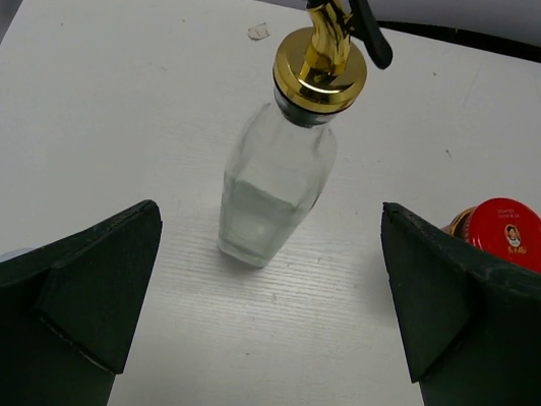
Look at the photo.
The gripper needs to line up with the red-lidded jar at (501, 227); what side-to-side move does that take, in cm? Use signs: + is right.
15.8
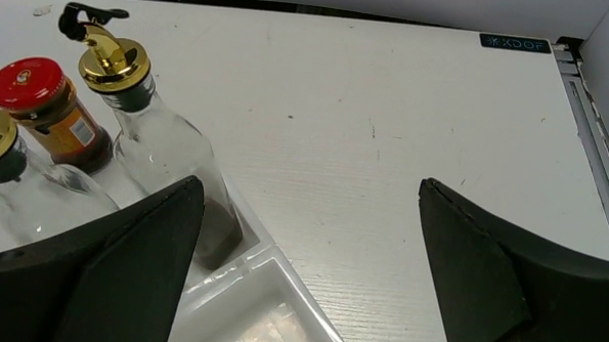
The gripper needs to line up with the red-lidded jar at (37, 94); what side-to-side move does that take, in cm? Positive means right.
-26.9
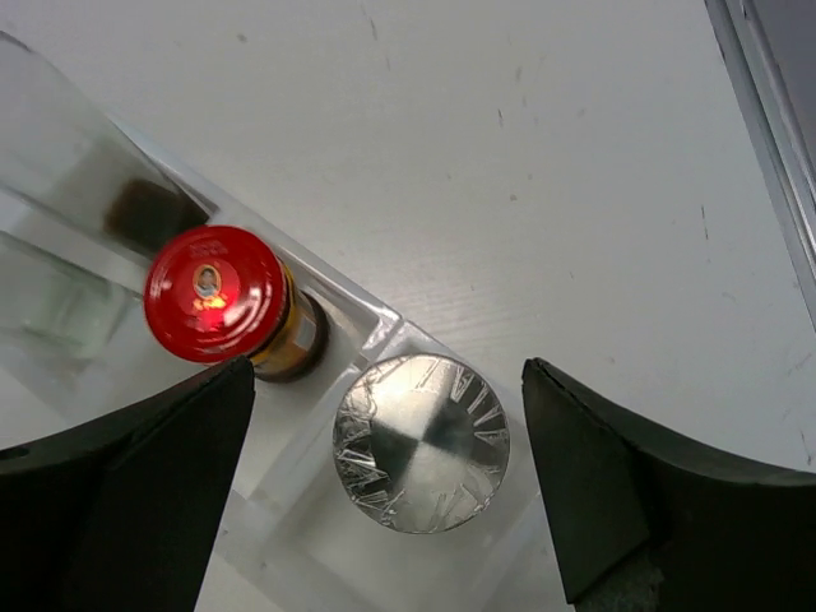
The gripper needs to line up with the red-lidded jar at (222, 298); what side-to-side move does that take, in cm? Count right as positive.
-7.8
